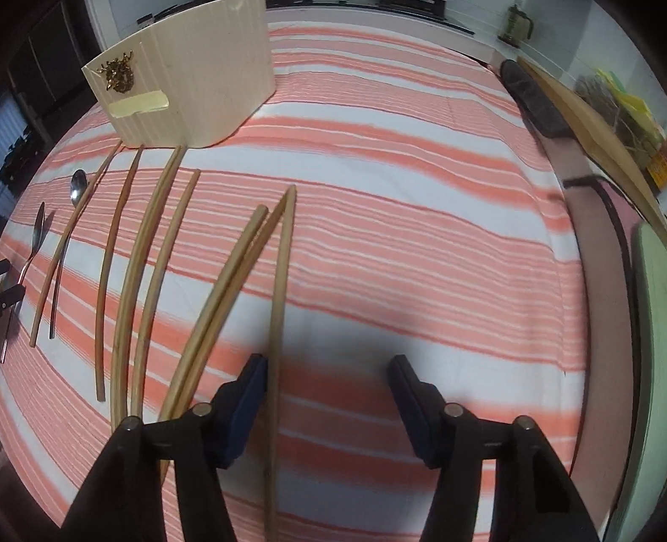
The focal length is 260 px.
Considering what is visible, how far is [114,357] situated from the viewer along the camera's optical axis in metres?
0.108

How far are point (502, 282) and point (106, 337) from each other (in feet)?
0.830

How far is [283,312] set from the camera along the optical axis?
128mm

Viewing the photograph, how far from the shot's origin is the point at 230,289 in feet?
0.428

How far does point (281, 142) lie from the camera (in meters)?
0.181

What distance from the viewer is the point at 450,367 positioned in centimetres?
11.6

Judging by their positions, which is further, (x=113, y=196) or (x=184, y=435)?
(x=113, y=196)

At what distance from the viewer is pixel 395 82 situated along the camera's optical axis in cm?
23.7

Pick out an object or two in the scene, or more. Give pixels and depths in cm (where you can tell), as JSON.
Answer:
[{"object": "wooden board", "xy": [586, 120]}, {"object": "green mat", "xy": [653, 335]}, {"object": "chopsticks", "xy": [160, 267], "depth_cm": 13.6}, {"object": "outermost chopstick", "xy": [278, 293], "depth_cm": 13.2}]

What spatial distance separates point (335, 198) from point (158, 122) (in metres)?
0.169

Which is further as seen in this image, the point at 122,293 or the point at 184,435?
the point at 122,293

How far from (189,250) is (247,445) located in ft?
0.379

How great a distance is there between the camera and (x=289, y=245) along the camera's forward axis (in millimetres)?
143

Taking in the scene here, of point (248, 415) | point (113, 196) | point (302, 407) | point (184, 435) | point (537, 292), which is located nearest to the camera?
point (184, 435)

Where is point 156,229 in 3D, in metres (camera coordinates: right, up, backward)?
(-0.122, 0.031, -0.148)

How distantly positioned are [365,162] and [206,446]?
0.182 metres

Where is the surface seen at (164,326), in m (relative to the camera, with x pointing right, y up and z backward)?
(-0.095, -0.030, -0.122)

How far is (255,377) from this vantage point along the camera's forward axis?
0.094m
